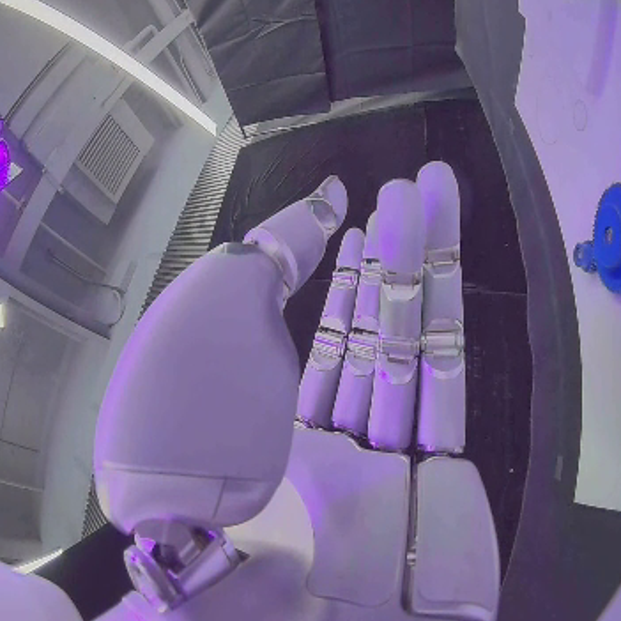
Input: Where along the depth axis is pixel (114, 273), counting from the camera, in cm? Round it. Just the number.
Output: 129
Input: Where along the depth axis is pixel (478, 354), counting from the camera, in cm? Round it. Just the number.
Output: 62
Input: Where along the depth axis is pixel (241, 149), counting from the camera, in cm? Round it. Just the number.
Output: 131
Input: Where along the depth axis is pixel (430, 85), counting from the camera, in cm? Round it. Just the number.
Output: 98
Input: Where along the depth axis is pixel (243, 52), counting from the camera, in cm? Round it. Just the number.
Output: 93
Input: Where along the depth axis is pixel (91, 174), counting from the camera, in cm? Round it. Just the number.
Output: 108
